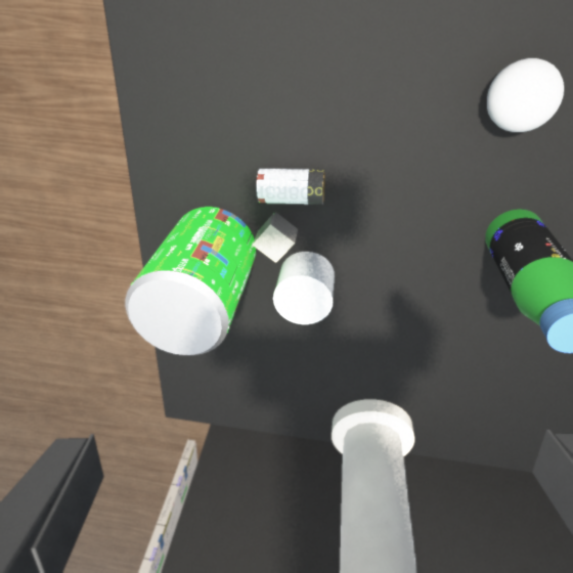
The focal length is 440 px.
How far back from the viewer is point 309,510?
2.431 ft

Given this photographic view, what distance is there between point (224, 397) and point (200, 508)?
1.099ft

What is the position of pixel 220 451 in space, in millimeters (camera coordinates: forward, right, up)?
(822, -123, -308)

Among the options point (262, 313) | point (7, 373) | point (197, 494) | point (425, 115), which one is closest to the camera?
point (425, 115)

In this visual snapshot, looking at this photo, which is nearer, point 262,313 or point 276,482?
point 262,313

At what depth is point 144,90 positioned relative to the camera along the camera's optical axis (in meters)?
0.328

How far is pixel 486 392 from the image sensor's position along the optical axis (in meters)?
0.452

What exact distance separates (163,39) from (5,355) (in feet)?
5.991

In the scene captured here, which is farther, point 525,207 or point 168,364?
point 168,364

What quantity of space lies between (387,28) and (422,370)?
30.9cm

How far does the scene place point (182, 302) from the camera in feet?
0.968

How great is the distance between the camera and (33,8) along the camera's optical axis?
1032 mm

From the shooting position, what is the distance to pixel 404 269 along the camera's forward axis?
384mm

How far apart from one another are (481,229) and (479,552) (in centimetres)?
60.2

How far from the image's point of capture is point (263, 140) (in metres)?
0.338

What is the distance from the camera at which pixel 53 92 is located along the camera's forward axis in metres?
1.136

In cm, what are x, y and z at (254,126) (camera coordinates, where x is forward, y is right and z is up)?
(33.2, -2.4, 12.1)
